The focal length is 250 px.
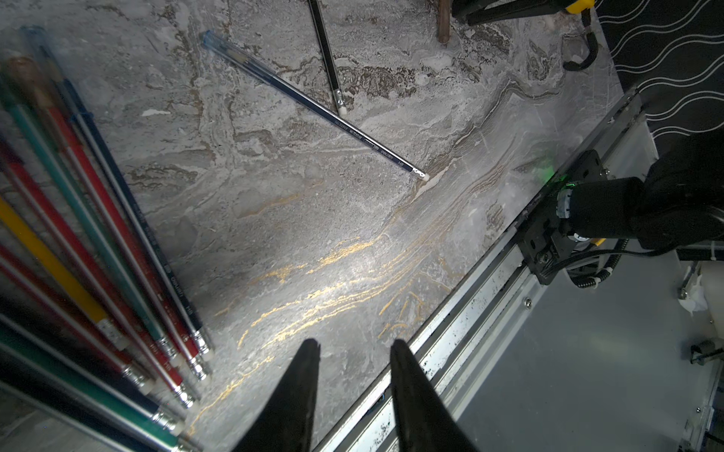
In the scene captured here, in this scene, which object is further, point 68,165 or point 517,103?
point 517,103

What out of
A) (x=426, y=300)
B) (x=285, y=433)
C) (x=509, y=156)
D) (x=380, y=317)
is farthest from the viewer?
(x=509, y=156)

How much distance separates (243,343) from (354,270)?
0.297ft

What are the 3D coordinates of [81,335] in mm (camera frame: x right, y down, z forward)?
(-147, 61, 135)

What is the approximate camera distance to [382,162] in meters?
0.220

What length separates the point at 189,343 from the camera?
15.5 centimetres

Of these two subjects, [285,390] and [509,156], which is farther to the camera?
[509,156]

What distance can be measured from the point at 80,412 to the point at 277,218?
141 mm

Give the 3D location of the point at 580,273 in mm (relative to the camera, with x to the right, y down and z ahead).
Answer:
(284, 71, 318)

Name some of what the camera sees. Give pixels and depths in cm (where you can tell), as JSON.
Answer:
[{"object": "clear cover", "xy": [218, 44]}, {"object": "black pencil", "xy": [326, 58], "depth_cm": 20.2}, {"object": "dark blue pencil", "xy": [314, 103], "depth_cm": 19.6}]

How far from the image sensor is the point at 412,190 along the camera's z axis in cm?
23.2

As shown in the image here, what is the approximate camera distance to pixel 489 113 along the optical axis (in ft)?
0.914

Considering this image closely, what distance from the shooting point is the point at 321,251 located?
19.4 cm

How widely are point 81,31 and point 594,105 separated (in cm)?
55.9

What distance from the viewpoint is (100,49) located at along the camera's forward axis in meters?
0.147

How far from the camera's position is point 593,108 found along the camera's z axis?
1.212 feet

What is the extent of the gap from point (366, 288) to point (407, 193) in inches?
3.42

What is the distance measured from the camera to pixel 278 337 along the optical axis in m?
0.179
